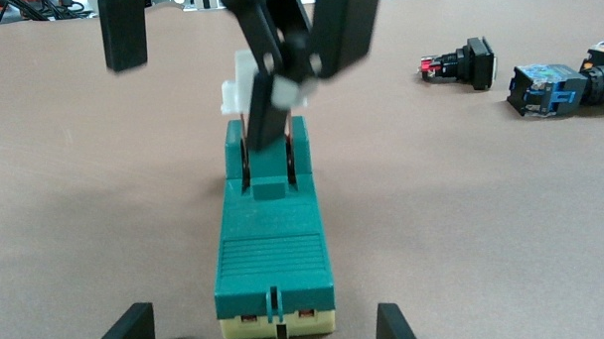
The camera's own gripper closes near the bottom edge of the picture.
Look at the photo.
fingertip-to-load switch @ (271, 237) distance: 41 millimeters.
